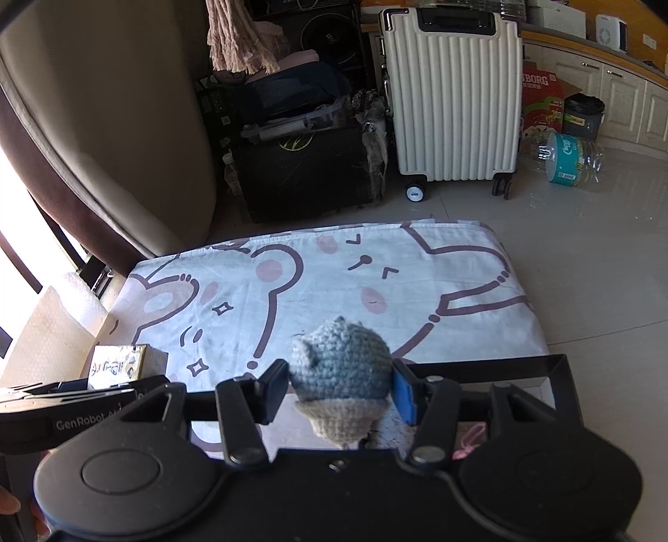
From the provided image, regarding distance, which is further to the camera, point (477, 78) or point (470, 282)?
point (477, 78)

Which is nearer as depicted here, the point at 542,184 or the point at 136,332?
the point at 136,332

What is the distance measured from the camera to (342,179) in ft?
2.502

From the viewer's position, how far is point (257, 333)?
400 millimetres

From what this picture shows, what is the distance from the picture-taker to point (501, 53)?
50.1 centimetres

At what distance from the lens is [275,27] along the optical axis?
27.06 inches

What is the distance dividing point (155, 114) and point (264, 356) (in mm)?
640

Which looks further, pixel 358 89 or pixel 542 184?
pixel 358 89

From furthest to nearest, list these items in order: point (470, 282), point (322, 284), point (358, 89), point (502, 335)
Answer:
1. point (358, 89)
2. point (322, 284)
3. point (470, 282)
4. point (502, 335)

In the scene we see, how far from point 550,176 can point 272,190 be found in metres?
0.874

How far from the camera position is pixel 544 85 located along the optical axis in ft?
2.428

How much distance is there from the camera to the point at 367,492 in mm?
47

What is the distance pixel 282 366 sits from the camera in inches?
4.81

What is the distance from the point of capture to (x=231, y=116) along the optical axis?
921 millimetres

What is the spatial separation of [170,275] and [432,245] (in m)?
0.463

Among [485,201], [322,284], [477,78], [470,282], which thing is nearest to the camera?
[470,282]

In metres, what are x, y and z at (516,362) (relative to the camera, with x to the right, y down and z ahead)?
(0.164, 0.069, 0.252)

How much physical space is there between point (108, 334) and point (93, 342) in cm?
6.0

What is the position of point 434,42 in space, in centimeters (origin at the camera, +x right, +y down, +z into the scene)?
(21.5, -56.3, 51.7)

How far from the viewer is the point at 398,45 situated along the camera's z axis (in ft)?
1.765

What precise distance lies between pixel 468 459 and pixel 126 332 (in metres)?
0.568

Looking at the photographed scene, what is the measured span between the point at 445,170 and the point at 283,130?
0.443 metres

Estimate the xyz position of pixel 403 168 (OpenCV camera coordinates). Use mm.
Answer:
(171, -329, 787)
